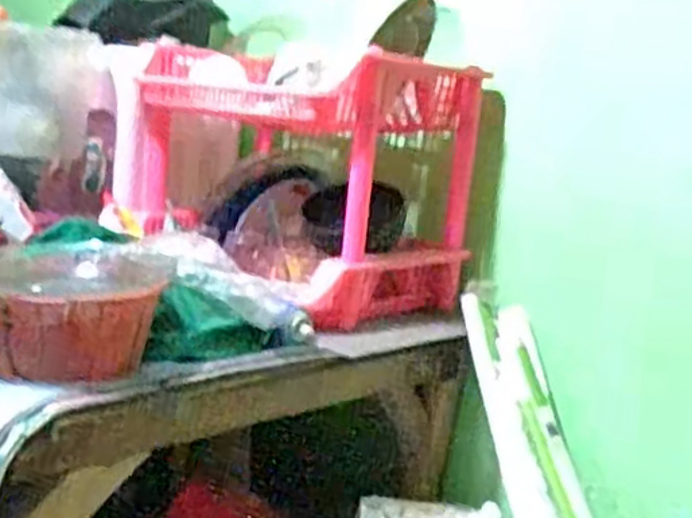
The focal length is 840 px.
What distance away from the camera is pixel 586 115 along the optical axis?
103.4 cm

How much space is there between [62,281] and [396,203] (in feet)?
1.552

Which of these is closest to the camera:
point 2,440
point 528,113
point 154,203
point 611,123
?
point 2,440

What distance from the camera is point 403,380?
1196 millimetres

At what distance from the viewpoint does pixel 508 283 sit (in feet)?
3.885

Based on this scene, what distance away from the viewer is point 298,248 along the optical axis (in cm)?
112.3

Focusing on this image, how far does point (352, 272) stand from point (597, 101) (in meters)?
0.363

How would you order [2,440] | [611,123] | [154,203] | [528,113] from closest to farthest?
1. [2,440]
2. [611,123]
3. [528,113]
4. [154,203]

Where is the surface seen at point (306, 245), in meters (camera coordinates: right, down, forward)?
(-0.053, -0.018, 1.128)

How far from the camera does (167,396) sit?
0.855m

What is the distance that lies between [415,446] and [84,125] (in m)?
0.689

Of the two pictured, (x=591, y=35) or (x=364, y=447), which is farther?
(x=364, y=447)

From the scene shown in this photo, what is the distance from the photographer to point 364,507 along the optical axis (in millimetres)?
1146

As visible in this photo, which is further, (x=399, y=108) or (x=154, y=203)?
(x=154, y=203)

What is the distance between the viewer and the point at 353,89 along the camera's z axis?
1017 millimetres

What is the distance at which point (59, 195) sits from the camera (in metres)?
1.370

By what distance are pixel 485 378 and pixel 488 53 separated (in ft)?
1.463

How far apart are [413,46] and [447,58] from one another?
0.165ft

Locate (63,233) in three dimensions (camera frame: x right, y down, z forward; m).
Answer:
(-0.323, -0.029, 0.957)

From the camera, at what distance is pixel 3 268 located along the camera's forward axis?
0.828 meters

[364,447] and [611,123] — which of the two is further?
[364,447]

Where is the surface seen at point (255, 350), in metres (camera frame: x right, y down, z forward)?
(-0.104, 0.105, 0.963)

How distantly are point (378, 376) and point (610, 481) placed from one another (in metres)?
0.330
